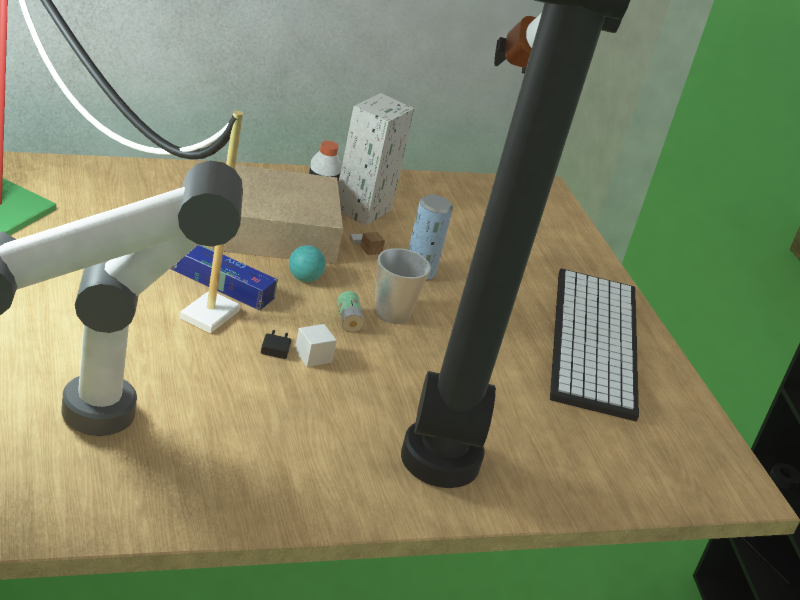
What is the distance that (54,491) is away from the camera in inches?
59.82

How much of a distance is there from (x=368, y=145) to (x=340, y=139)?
361 mm

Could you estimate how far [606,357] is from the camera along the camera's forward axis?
1.96m

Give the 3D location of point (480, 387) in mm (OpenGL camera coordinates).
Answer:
(100, -109, -1593)

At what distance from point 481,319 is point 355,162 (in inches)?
26.78

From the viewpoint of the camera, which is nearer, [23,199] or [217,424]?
[217,424]

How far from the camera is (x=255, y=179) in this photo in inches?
82.05

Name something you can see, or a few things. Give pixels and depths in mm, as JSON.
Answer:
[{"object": "can", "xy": [431, 229], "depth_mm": 2002}]

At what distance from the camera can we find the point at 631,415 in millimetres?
1855

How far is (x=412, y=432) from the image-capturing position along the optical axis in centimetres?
168.6

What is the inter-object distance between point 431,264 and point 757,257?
2.62 metres

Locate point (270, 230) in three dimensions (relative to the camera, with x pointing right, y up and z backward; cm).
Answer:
(-20.2, 10.8, -200.1)

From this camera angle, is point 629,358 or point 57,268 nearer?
point 57,268

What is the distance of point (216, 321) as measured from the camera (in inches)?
72.30

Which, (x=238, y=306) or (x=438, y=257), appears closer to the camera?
(x=238, y=306)

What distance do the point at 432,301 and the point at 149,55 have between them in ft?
2.27

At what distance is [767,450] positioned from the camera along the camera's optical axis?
2792mm

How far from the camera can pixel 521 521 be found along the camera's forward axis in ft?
5.37
